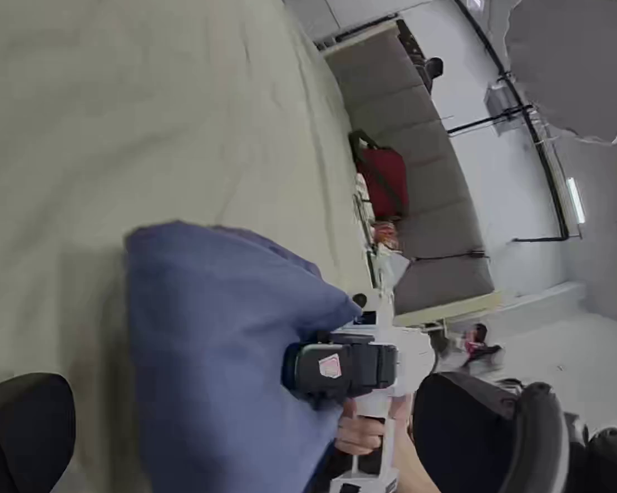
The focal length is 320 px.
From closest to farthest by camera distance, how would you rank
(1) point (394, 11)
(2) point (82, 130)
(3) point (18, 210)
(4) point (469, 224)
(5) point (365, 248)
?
1. (3) point (18, 210)
2. (2) point (82, 130)
3. (5) point (365, 248)
4. (4) point (469, 224)
5. (1) point (394, 11)

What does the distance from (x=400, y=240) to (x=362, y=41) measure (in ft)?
2.867

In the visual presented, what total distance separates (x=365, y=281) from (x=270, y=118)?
0.502 meters

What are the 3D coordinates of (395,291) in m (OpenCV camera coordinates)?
(0.298, 0.153, 1.059)

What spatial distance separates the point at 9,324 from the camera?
63 millimetres

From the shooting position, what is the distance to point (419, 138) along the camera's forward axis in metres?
1.074

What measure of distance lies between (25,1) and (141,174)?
102 mm

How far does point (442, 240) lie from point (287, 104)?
2.664 feet

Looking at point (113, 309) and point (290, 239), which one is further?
point (290, 239)

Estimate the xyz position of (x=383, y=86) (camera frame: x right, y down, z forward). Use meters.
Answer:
(0.319, -0.619, 1.134)

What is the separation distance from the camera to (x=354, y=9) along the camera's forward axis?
234.3 cm

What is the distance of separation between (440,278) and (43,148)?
110.1cm

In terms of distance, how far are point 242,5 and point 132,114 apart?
336 millimetres

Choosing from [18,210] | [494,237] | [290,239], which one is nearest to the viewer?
[18,210]

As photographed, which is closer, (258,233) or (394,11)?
(258,233)

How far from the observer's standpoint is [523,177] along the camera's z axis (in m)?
3.416

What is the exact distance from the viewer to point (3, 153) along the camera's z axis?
6.6 centimetres

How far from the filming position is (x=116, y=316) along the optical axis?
10.5 centimetres

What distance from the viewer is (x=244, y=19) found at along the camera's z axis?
0.325m

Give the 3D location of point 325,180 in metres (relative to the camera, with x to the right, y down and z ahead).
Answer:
(0.030, -0.108, 0.512)

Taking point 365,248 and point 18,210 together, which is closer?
point 18,210

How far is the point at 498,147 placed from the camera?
3.481m

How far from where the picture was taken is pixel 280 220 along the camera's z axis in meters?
0.285
